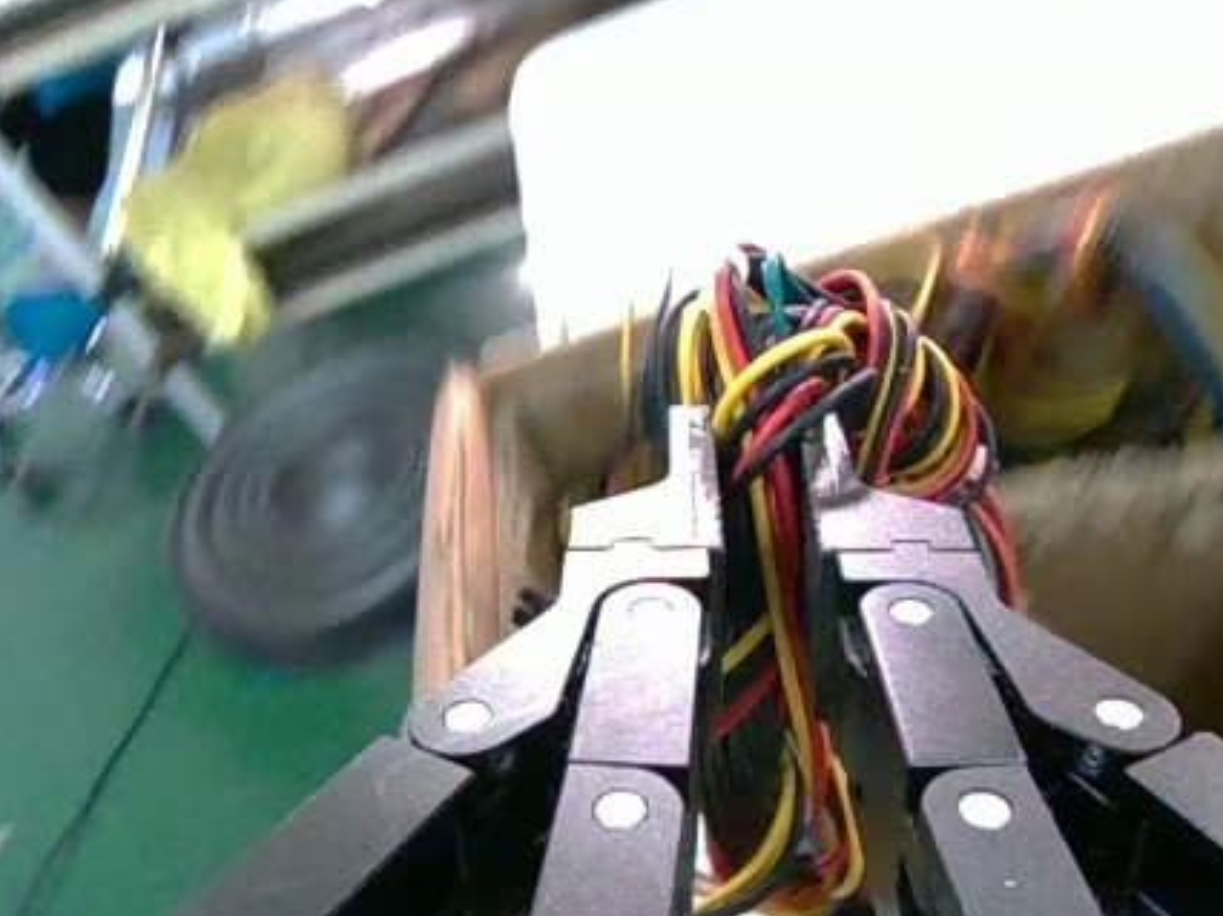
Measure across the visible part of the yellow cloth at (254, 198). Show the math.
Physical size ≈ 33.9 cm
Edge pixels: (164, 293), (347, 103)
Size in the image = √((347 − 164)² + (293 − 103)²) = 264 px
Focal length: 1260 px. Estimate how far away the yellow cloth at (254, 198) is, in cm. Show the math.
Depth = focal length × physical size / size in the image = 1260 × 33.9 / 264 = 161.8 cm
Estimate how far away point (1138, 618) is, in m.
0.29
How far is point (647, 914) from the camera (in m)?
0.08
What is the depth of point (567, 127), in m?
0.94
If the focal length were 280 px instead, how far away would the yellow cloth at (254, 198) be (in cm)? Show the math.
Depth = focal length × physical size / size in the image = 280 × 33.9 / 264 = 36.0 cm
